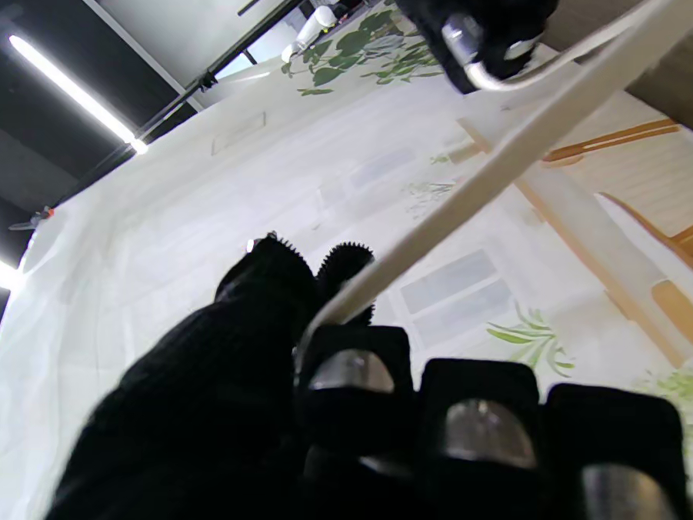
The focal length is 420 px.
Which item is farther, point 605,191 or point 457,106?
point 457,106

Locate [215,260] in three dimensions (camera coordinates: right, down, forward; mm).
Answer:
(-178, 2, 590)

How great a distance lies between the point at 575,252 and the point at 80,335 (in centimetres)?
68.5

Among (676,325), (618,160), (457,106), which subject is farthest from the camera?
(457,106)

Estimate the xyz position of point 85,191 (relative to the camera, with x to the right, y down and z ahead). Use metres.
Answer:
(-0.613, -0.159, 1.040)

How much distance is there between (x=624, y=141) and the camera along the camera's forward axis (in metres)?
0.399

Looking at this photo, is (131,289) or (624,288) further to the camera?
(131,289)

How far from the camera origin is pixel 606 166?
0.386m

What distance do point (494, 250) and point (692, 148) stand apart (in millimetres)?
201

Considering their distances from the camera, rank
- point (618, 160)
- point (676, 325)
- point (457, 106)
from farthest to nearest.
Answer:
1. point (457, 106)
2. point (618, 160)
3. point (676, 325)

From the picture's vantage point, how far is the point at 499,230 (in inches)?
15.43

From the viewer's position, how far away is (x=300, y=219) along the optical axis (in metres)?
0.549

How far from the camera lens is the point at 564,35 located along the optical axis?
0.525 meters

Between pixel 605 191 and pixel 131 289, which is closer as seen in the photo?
pixel 605 191

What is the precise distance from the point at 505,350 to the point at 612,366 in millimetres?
75

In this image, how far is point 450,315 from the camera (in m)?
0.368

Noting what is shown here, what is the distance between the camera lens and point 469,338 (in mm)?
346

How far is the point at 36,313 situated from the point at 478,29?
0.870 m

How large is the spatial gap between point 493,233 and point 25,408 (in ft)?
2.240

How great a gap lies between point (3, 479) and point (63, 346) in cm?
18.7

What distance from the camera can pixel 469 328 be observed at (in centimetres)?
35.1

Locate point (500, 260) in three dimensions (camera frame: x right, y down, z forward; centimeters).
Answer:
(14.0, 0.1, 37.3)

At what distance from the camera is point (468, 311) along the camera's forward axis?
0.361 meters
